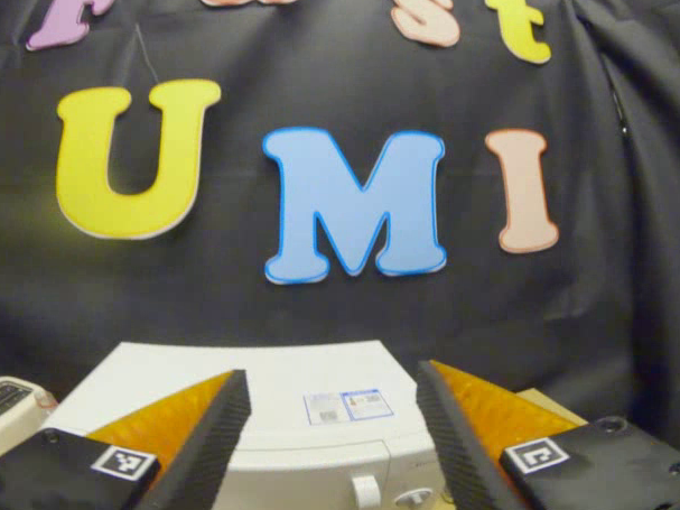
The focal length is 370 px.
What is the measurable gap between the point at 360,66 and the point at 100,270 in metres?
0.676

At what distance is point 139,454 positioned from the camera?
7.6 centimetres

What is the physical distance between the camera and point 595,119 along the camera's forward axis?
2.380 ft

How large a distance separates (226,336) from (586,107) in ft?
3.566

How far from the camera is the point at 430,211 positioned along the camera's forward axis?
68.2 cm

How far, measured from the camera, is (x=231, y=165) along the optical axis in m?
0.594

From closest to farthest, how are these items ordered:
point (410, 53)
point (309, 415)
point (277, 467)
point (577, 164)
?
point (277, 467) → point (309, 415) → point (410, 53) → point (577, 164)

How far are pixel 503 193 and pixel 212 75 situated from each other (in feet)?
2.176

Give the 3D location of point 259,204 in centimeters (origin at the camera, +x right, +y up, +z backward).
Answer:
(-14.2, 9.9, -61.1)

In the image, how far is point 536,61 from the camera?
2.312 feet

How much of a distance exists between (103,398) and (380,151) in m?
0.646

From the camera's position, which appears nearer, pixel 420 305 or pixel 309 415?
pixel 309 415

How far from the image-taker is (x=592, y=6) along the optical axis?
0.665m

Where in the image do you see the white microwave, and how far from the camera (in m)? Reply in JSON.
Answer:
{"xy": [306, 461], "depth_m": 0.277}

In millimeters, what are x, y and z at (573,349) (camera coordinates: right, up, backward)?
(583, -291, -740)

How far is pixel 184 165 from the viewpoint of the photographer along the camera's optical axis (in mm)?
567

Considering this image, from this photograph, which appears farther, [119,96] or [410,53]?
[410,53]

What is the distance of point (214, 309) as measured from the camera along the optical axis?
613 millimetres
